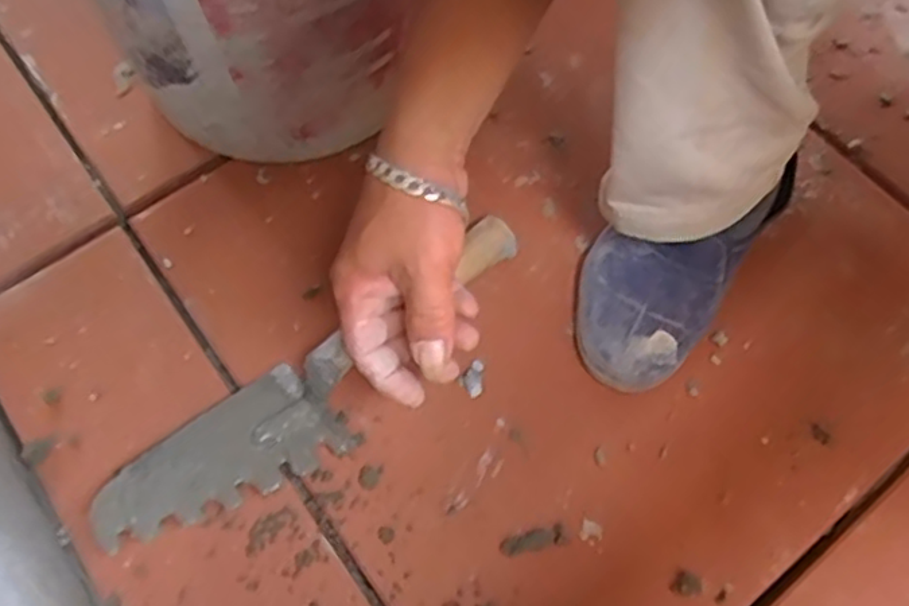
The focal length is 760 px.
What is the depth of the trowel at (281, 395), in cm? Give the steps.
Edges: (96, 544), (515, 253)
Real size ≈ 34.8 cm
Size in the image = √((515 − 96)² + (544 − 253)²) = 510 px
Distance from the camera = focal length × real size ÷ size in the image = 760 × 34.8 ÷ 510 = 51.9 cm
